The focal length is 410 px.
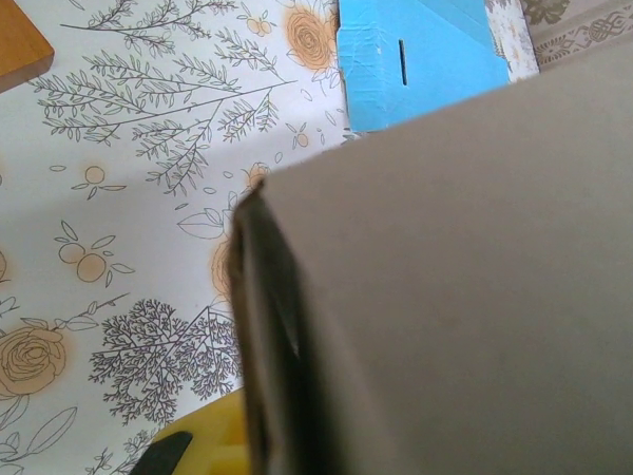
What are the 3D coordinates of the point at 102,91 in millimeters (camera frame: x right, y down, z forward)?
(-102, -70, 195)

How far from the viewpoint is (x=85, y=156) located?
0.187 metres

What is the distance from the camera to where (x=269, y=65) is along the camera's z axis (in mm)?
265

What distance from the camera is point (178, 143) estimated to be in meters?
0.218

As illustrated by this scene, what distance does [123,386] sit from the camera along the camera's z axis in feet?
0.611

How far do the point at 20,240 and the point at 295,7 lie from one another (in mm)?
228

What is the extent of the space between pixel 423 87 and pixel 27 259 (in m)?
0.310

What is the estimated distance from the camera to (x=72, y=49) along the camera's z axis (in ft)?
0.617

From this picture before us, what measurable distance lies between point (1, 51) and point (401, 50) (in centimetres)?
27.3

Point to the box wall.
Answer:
(487,296)

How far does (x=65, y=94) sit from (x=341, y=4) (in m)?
0.214

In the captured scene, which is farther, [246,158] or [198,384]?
[246,158]

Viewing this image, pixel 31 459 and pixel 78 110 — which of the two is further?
pixel 78 110

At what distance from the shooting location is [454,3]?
0.418 m

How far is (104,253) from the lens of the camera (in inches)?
7.39

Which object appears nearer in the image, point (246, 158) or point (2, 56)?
point (2, 56)

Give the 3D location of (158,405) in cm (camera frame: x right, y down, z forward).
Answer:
(-7.5, 8.0, 19.5)

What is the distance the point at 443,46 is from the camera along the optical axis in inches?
15.10
